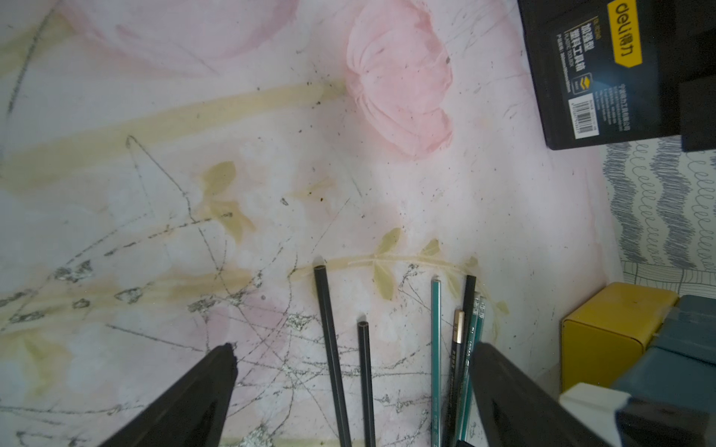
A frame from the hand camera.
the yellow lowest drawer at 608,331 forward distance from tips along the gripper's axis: 14.4 cm
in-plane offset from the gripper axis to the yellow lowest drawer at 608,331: right: 30.0 cm; down: 15.7 cm
